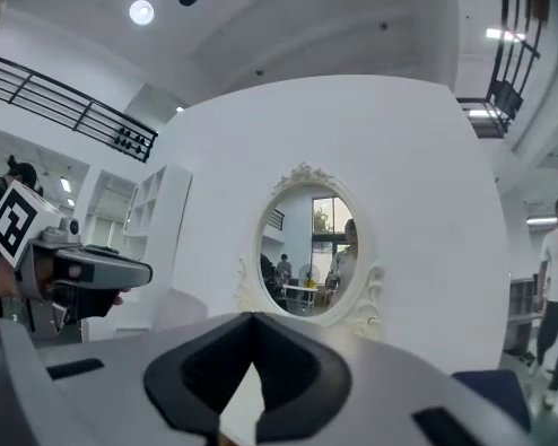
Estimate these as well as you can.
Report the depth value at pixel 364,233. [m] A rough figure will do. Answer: 0.58 meters
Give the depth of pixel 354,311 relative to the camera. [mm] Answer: 511 millimeters
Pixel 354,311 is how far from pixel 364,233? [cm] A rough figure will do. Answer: 26 centimeters
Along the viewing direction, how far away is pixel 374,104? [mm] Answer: 716 millimeters
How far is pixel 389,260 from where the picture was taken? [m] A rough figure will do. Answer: 0.52 meters
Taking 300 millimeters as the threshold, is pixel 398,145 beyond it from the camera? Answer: yes
